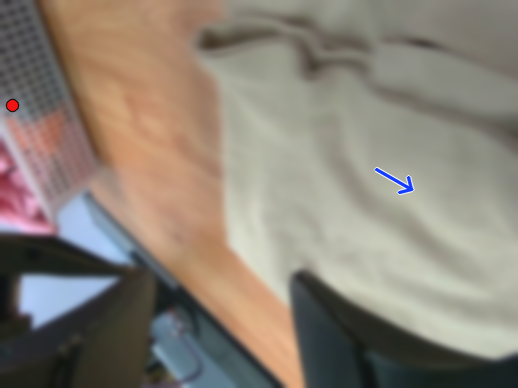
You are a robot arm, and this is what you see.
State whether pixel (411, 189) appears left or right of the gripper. Right
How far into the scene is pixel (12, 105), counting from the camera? 47.5 cm
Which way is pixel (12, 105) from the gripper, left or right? Left
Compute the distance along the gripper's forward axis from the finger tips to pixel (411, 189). 5.0 cm
